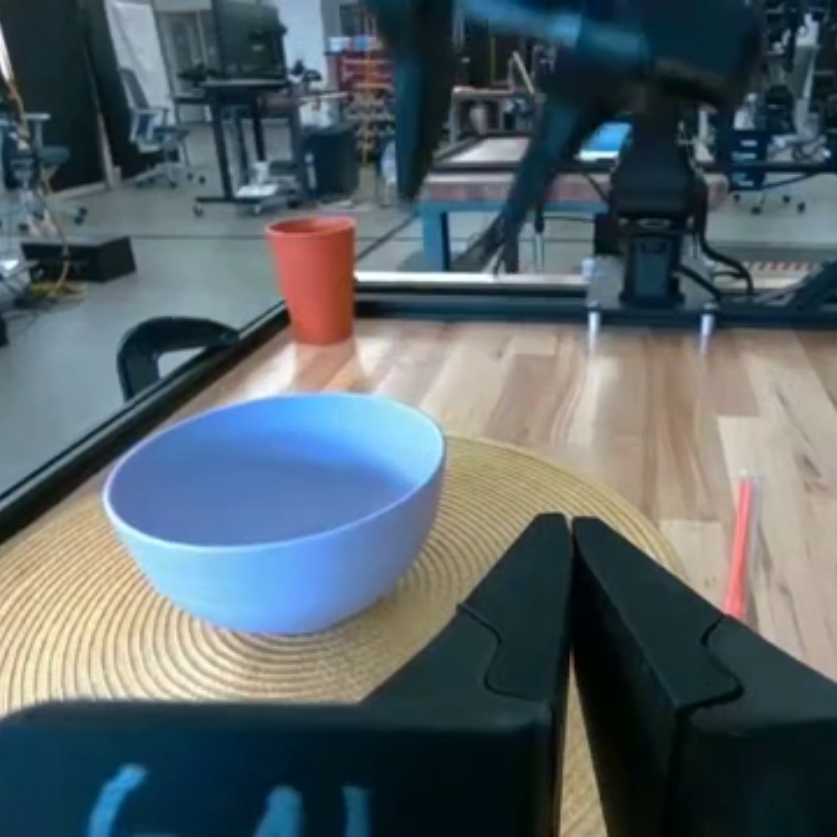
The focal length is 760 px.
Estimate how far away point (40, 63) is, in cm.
429.2
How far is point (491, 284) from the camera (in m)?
0.84
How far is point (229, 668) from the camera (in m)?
0.33
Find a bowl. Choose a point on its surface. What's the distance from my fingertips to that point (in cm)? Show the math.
Where the fingertips would meet: at (582, 557), depth ~ 11.0 cm
Bowl: at (280, 503), depth ~ 39.8 cm
Forward = object depth - fingertip depth = 39.8 - 11.0 = 28.8 cm
Right of the fingertips ~ -13.3 cm
Down from the fingertips ~ 2.2 cm
Distance = sqrt(forward**2 + right**2 + down**2) = sqrt(28.8**2 + (-13.3)**2 + 2.2**2) = 31.8 cm
